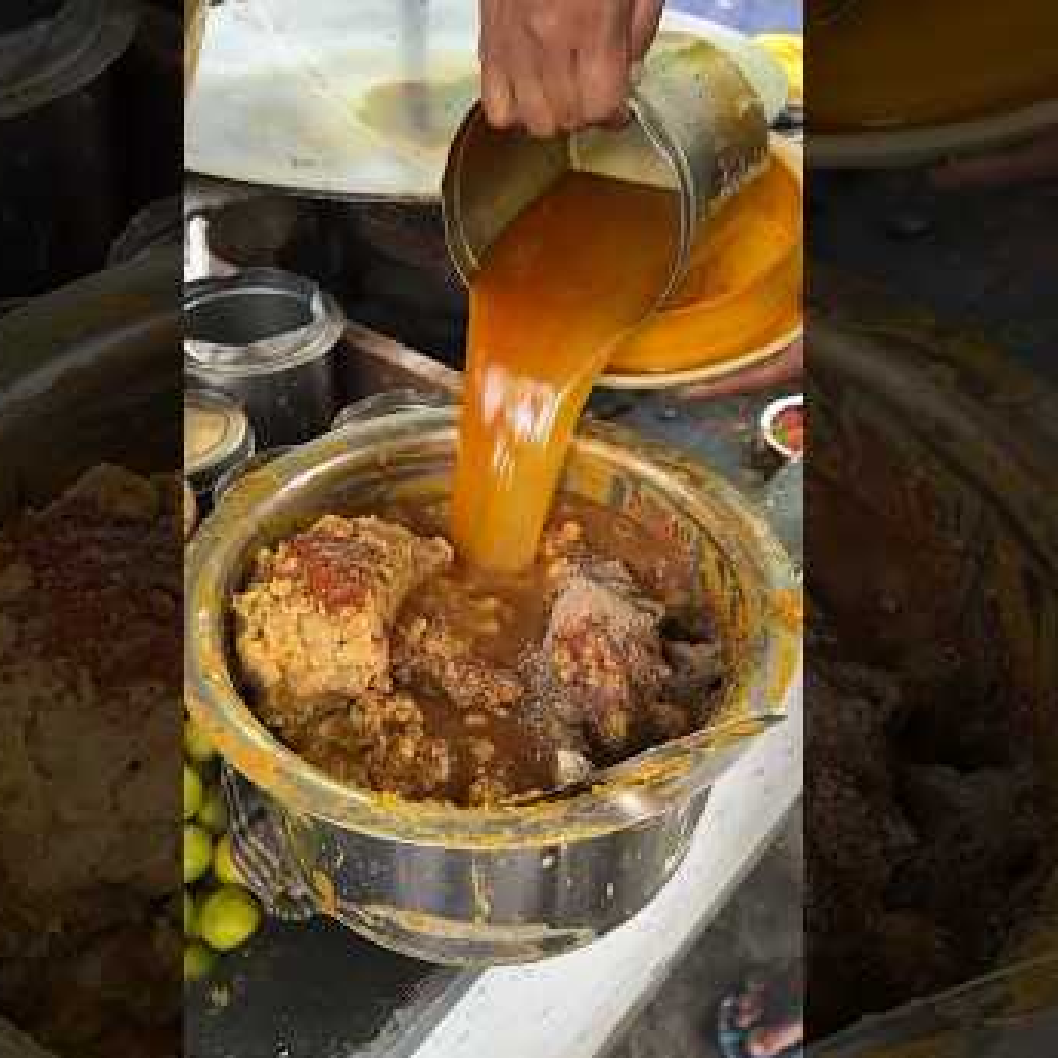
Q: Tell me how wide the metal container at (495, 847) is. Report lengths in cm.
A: Approximately 32.8 cm.
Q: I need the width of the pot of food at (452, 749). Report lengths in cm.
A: Approximately 33.5 cm.
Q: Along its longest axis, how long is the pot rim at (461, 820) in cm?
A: Approximately 32.7 cm.
